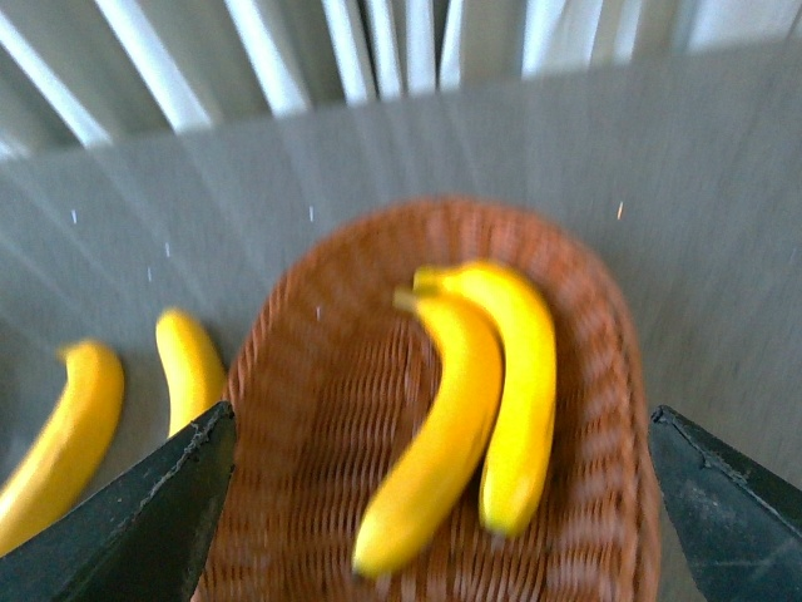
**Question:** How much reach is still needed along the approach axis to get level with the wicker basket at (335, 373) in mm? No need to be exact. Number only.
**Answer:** 211

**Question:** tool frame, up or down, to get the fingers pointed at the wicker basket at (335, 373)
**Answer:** down

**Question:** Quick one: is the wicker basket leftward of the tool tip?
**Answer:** Yes

